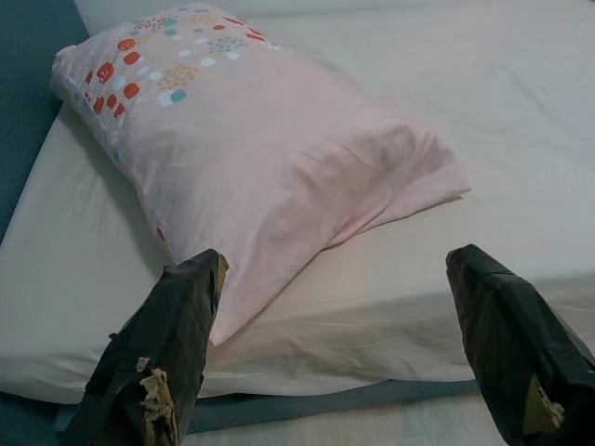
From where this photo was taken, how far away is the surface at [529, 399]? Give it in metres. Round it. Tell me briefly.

The surface at [529, 399] has a depth from the camera of 0.07 m.

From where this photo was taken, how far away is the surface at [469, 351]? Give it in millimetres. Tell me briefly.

The surface at [469, 351] sits 92 mm from the camera.

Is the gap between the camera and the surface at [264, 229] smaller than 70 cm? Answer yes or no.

Yes

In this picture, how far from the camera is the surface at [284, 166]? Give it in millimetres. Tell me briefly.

The camera is separated from the surface at [284, 166] by 406 mm.

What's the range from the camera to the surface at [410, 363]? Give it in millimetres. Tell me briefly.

From the viewpoint of this photo, the surface at [410, 363] is 527 mm away.

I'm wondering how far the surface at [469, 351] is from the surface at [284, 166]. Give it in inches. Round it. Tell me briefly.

As the crow flies, the surface at [284, 166] to the surface at [469, 351] is 13 in.

